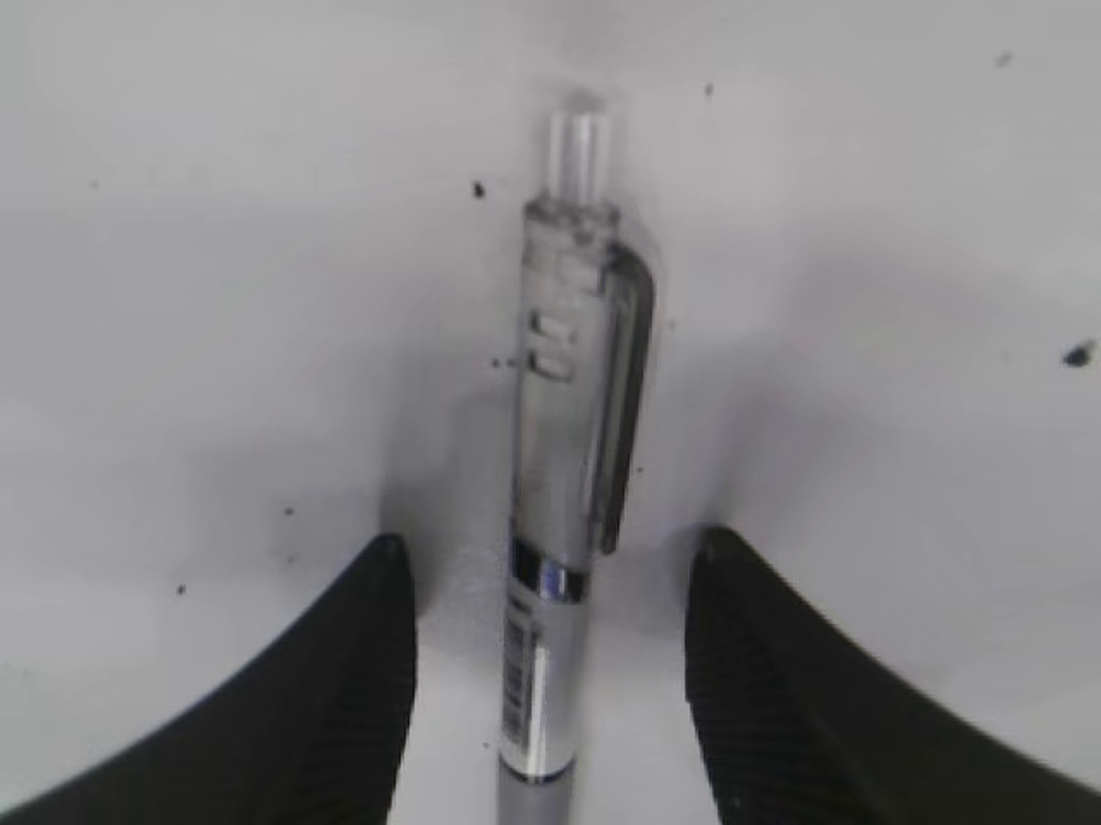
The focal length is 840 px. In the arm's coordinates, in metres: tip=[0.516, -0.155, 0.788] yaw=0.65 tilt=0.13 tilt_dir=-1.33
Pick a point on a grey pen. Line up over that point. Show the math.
Grey pen: pixel (587, 305)
Spot straight below the gripper: (545, 556)
Error right in the picture: about 0.005 m
Error up in the picture: about 0.043 m
Picture right, in the arm's axes = (cos(yaw), sin(yaw)) = (cos(0.65), sin(0.65)) = (0.796, 0.605)
Picture up, in the arm's axes = (-sin(yaw), cos(yaw)) = (-0.605, 0.796)
Move = error right * picture right + error up * picture up = 0.005 * (0.796, 0.605) + 0.043 * (-0.605, 0.796) = (-0.022, 0.037) m
Goal = tip + move = (0.516, -0.155) + (-0.022, 0.037) = (0.494, -0.118) m
Distance to move = sqrt((-0.022)^2 + 0.037^2) = 0.043 m
Lined up already (within 0.02 m)? 0.043 >= 0.02, so no
